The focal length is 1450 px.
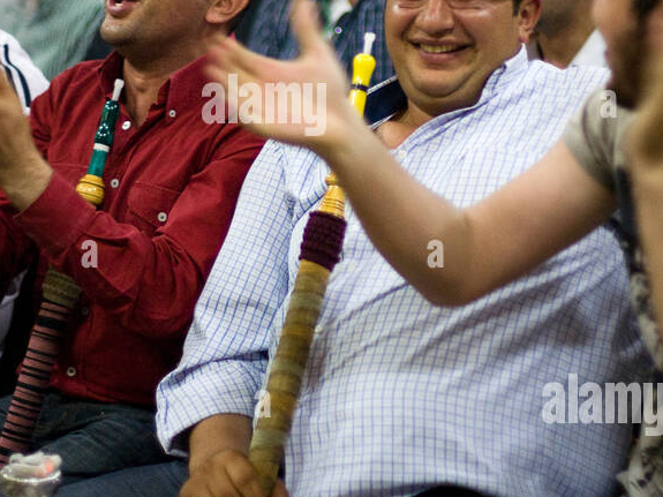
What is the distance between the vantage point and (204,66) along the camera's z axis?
219 cm

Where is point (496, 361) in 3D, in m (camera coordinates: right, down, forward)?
(0.20, 0.13, 1.76)

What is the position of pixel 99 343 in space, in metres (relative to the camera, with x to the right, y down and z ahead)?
(-0.33, 0.14, 2.09)

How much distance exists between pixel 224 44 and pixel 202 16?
686mm

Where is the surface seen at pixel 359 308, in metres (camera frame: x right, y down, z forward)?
(0.03, 0.08, 1.86)

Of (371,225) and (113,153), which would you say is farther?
(113,153)

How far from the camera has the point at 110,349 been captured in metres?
2.09

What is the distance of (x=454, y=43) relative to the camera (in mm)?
1947

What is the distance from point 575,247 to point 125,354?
676 millimetres

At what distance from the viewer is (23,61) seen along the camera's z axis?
248 centimetres

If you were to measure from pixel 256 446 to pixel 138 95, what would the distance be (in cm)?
68

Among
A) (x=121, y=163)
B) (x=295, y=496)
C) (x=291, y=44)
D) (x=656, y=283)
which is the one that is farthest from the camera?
(x=291, y=44)

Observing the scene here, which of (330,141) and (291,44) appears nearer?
(330,141)

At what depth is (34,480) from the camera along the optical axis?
1.59 metres

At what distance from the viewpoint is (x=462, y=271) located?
1.57 metres

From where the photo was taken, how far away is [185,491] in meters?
1.79

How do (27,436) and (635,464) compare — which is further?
(27,436)

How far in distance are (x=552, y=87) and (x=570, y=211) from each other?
0.43m

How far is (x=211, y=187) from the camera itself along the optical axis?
206 centimetres

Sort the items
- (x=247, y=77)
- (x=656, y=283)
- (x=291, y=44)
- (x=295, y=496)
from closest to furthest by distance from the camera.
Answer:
(x=656, y=283), (x=247, y=77), (x=295, y=496), (x=291, y=44)

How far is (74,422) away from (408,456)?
57 cm

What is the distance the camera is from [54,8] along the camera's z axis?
3634 mm

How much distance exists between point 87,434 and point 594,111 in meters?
0.89
